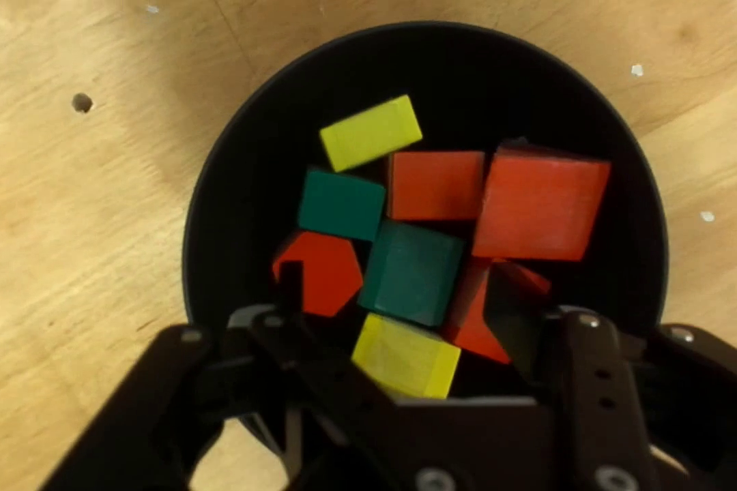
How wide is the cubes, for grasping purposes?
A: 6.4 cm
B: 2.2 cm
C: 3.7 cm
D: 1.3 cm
C
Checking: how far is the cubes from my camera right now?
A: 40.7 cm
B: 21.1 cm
B
